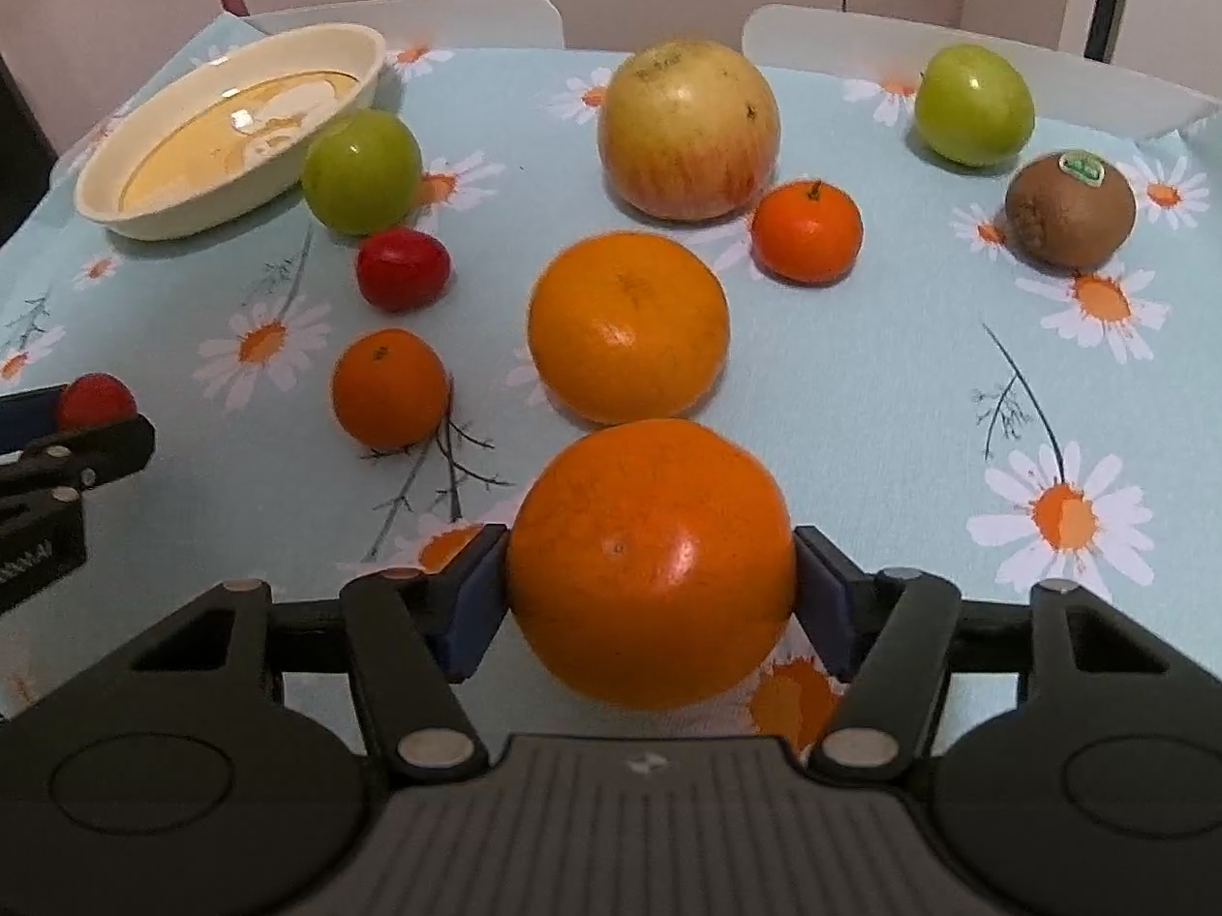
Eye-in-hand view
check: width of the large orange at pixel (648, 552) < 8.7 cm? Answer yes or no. yes
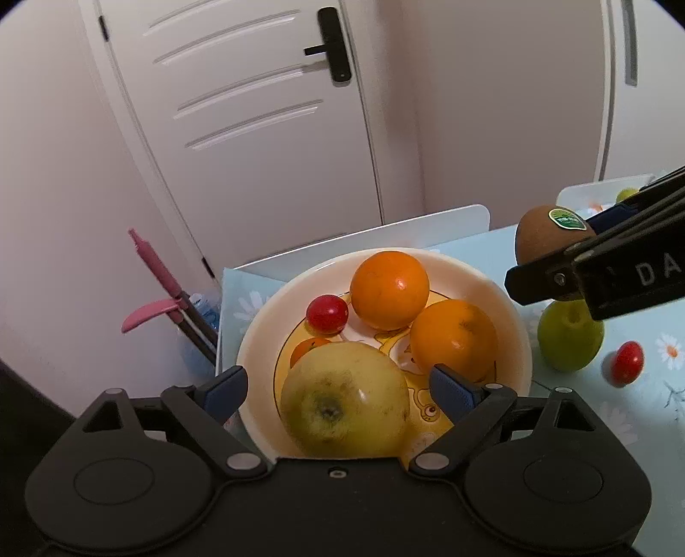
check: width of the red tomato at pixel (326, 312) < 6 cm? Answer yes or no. yes
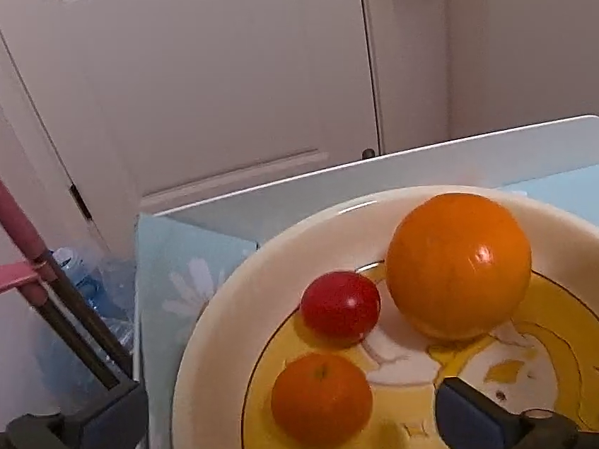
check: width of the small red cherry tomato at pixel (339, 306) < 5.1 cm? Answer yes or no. yes
